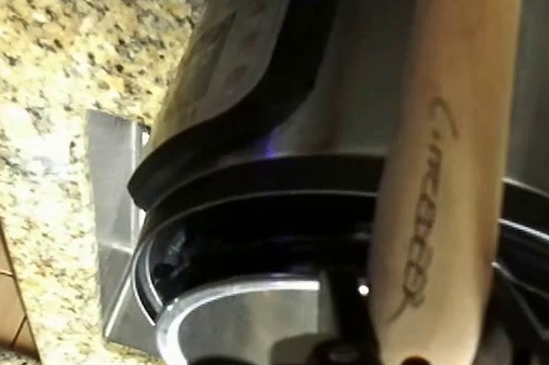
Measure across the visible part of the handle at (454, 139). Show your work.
Physical size: about 2.2 cm
Endpoints: (397, 133), (507, 146)
Size in the image = sqrt((507 - 397)^2 + (146 - 133)^2) = 111 px
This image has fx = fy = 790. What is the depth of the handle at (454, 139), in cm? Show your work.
Distance = focal length * physical size / size in the image = 790 * 2.2 / 111 = 15.7 cm
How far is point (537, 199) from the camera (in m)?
0.251
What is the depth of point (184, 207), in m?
0.292
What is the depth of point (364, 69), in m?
0.281
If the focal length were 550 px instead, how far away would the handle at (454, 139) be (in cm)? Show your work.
Distance = focal length * physical size / size in the image = 550 * 2.2 / 111 = 10.9 cm
